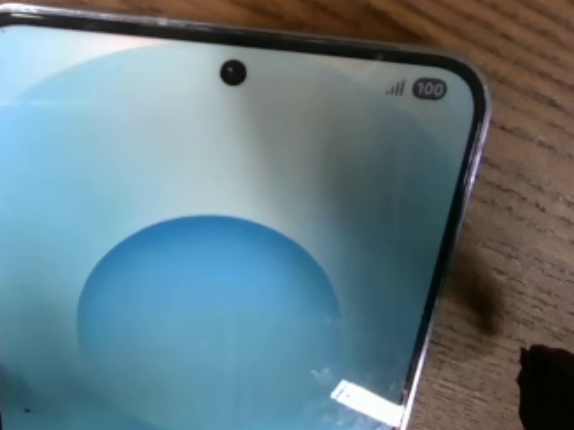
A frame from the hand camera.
Quick sanity check: is the phone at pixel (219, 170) closer than 2 centimetres to the end effector tips?
=> nope
